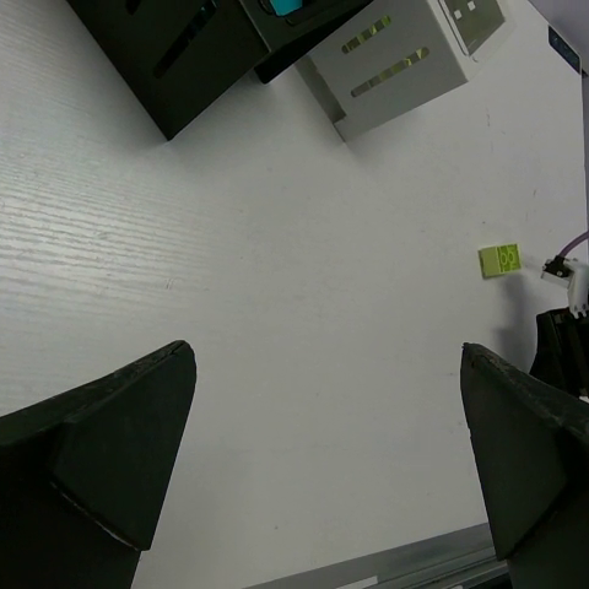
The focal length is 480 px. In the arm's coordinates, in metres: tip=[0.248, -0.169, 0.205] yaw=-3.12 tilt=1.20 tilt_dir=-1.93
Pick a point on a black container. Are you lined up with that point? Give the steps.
Black container: at (178, 52)
Going straight down, the gripper lands at: (118, 364)
Offset right in the picture ≈ -0.004 m
Offset up in the picture ≈ 0.167 m
Picture right, in the arm's axes = (cos(yaw), sin(yaw)) = (cos(-3.12), sin(-3.12)) = (-1.000, -0.022)
Picture up, in the arm's axes = (-sin(yaw), cos(yaw)) = (0.022, -1.000)
Move = offset right × picture right + offset up × picture up = -0.004 × (-1.000, -0.022) + 0.167 × (0.022, -1.000) = (0.008, -0.167) m
New position = tip + move = (0.248, -0.169) + (0.008, -0.167) = (0.256, -0.336) m
Length of the move = √(0.008² + (-0.167)²) = 0.167 m
Lined up (within 0.02 m)? 0.167 ≥ 0.02, so no
